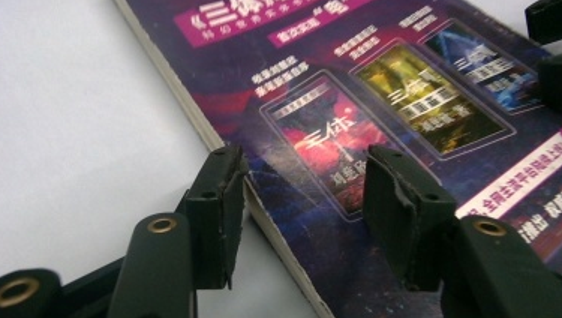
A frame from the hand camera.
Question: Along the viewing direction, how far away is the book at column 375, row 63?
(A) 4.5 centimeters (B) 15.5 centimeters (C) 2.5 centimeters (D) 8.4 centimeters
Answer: B

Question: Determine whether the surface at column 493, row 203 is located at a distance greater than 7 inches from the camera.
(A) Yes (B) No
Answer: B

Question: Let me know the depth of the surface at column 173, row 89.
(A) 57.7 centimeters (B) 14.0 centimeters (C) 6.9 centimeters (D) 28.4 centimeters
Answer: B

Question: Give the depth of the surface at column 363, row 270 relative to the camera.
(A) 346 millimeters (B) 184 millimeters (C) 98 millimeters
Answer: C

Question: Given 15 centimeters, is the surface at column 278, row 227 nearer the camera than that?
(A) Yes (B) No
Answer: A

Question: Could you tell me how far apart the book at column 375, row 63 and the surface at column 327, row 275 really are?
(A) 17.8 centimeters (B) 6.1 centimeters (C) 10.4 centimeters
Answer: C

